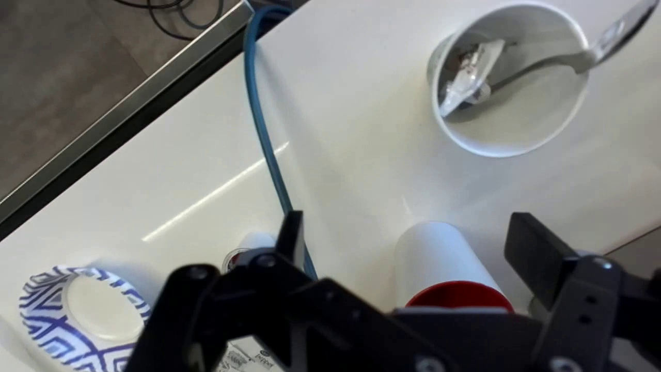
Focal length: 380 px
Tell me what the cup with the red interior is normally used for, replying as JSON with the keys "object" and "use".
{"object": "cup with a red interior", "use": "holding drinks"}
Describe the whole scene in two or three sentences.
A black gripper is above a glossy white surface, with a white cup that has a red interior near its jaws. A white container holding a metal utensil and some small scraps is at the top right, a blue cable runs across the surface, and a blue-and-white patterned paper plate or bowl is at the lower left. A dark floor with a black cable is visible past the edge at the top left.
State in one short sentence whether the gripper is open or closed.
The gripper is open.
Work out whether the metal utensil located at (x=601, y=48) or the point at (x=643, y=126) is the more distant one.
point at (x=643, y=126)
Distance of the point at (x=580, y=232) from the lens? Report lengths in cm.
37.4
